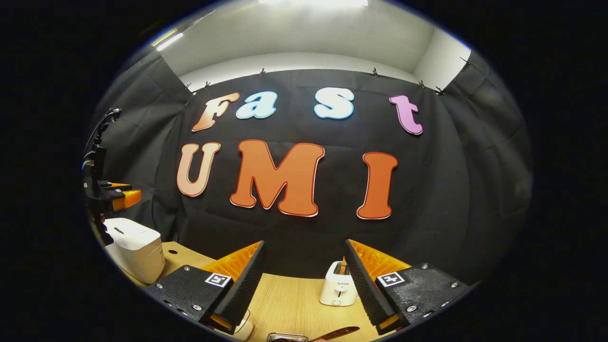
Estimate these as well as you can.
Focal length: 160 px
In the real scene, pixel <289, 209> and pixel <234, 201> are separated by 0.251 meters, point to point.
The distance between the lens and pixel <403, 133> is 0.641 meters.
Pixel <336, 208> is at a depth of 0.603 meters.
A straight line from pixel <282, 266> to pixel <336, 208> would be 0.405 meters long.
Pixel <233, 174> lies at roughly 0.649 meters from the camera.
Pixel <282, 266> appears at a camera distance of 0.586 meters.
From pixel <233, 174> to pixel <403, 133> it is 0.875 meters.
